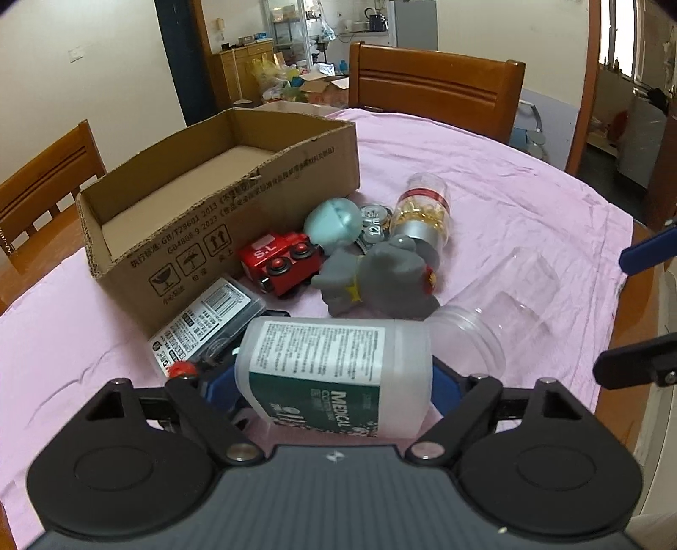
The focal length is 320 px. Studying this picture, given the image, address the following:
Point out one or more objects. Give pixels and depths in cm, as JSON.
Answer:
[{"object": "white medical bottle", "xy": [334, 364], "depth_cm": 12.0}]

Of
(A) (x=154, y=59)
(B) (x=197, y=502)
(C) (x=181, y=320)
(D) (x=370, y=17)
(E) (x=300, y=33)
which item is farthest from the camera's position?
(D) (x=370, y=17)

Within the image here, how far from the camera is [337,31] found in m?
3.614

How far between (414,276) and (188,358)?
0.471 ft

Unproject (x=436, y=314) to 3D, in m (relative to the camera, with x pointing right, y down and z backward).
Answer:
(0.052, 0.016, -0.156)

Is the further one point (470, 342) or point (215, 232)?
point (215, 232)

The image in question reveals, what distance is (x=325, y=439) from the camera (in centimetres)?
15.8

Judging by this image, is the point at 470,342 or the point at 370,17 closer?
the point at 470,342

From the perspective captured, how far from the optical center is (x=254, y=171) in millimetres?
209

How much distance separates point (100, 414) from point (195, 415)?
0.031 meters

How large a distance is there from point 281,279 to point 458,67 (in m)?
0.519

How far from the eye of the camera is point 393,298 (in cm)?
17.9

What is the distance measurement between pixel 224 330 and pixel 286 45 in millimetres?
4399

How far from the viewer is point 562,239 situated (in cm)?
24.4

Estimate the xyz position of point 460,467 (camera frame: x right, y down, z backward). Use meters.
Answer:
(0.024, 0.034, -0.049)

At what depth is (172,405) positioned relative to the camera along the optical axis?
8.3 centimetres

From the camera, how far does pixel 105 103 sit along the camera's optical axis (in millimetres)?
1276

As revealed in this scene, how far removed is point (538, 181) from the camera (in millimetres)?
313
